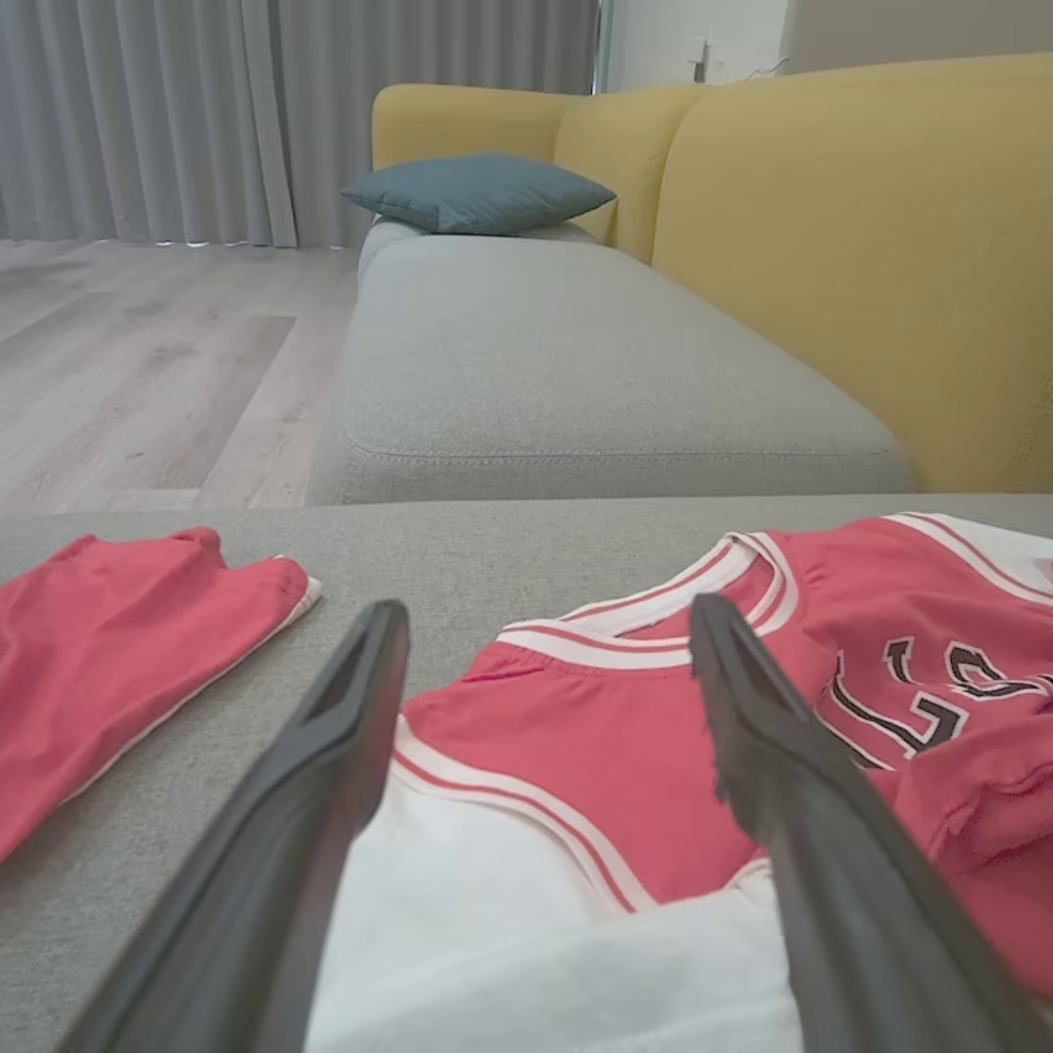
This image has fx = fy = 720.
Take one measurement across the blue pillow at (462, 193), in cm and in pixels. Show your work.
True size ≈ 65.6 cm
Endpoints: (344, 189), (614, 199)
Size in the image = √((614 − 344)² + (199 − 189)²) = 270 px
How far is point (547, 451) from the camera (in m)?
0.599
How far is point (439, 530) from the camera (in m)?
0.395
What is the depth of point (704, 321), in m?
0.937
